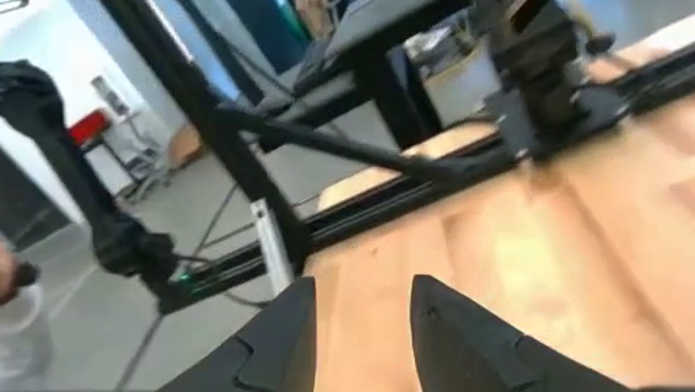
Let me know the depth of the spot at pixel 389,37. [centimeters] Approx. 102.2cm.
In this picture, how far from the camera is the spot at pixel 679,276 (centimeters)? Approx. 35.4cm.
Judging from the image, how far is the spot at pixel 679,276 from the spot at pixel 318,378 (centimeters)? Approx. 31.4cm.
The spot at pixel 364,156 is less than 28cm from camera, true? No.
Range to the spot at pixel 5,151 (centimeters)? Approx. 448.1cm.
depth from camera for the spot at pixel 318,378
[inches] Approx. 18.0in.
